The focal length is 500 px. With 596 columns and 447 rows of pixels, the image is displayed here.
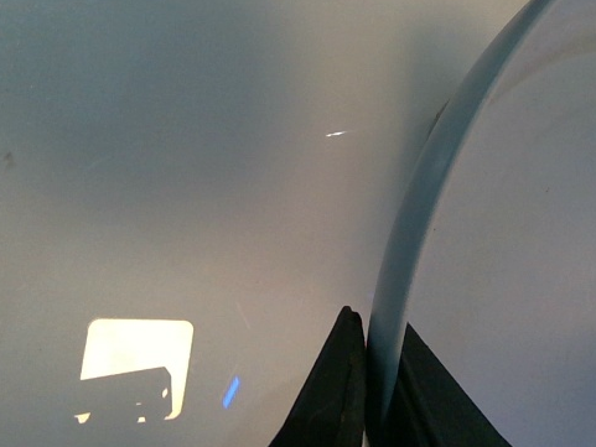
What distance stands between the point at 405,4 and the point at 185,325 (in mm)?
352

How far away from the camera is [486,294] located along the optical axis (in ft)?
0.405

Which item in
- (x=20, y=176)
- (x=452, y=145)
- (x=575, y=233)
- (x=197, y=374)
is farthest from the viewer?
(x=197, y=374)

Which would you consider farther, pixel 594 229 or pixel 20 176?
pixel 20 176

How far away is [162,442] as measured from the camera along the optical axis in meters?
0.348

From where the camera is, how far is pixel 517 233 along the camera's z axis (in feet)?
0.411

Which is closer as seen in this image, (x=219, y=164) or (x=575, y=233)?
(x=575, y=233)

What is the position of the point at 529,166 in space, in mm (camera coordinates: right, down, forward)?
(60, -15, 125)

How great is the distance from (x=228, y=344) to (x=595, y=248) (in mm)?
282

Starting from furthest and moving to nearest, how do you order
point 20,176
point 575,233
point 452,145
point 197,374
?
1. point 197,374
2. point 20,176
3. point 575,233
4. point 452,145

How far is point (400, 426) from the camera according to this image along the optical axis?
0.242ft

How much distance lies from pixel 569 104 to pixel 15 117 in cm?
29.9

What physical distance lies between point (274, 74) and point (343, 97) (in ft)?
0.224

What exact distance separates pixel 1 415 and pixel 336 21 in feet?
1.235

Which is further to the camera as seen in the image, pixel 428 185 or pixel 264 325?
pixel 264 325

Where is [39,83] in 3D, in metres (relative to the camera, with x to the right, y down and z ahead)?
(-0.158, -0.086, 0.308)

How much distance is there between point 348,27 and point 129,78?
19.9 cm

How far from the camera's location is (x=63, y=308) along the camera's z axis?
1.035 feet

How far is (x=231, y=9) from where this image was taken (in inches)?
14.80

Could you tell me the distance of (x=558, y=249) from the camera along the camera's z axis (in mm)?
135

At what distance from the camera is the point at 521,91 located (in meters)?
0.116

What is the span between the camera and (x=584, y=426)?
6.27 inches

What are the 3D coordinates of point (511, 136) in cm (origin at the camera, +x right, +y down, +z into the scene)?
(5.3, -2.2, 12.0)
